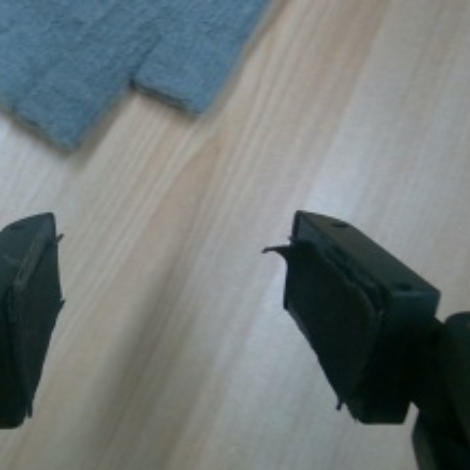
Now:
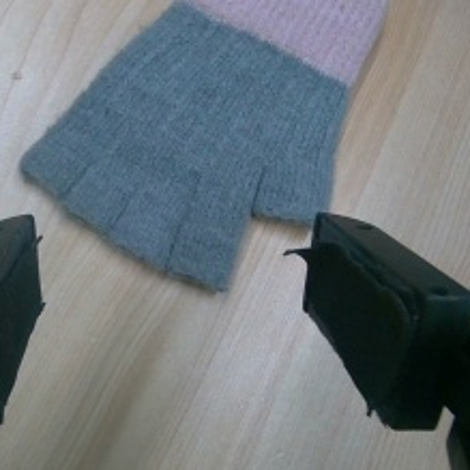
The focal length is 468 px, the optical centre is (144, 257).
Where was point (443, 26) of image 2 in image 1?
out of view
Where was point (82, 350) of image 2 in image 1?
hidden
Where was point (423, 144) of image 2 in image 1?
[402, 86]
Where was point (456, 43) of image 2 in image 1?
out of view
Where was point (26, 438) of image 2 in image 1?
out of view
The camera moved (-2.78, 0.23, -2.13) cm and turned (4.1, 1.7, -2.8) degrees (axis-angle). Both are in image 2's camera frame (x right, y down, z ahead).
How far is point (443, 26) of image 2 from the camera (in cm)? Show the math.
Match in image 1: out of view, so can't triangulate
Depth ≈ 22.1 cm
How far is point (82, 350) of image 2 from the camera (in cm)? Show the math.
Match in image 1: hidden, so can't triangulate
Depth ≈ 17.0 cm
